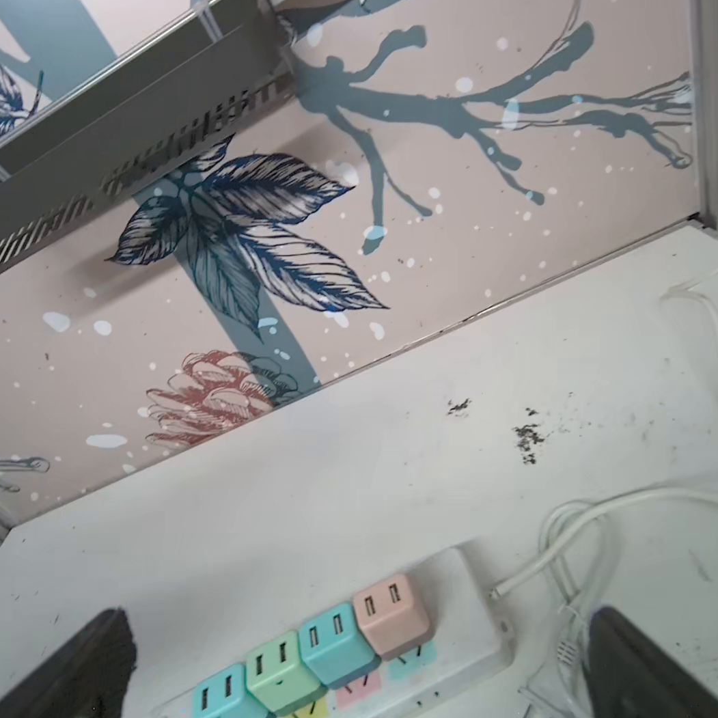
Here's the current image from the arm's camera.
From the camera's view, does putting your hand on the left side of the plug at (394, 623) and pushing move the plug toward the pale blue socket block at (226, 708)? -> no
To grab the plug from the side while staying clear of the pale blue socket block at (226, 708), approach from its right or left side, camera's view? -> right
